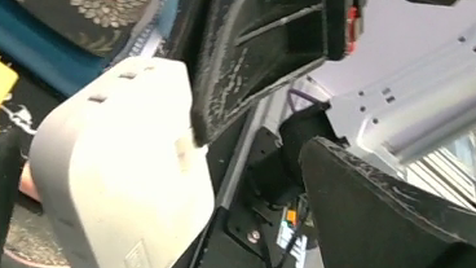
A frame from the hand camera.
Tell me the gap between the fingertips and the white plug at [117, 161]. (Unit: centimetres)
2.2
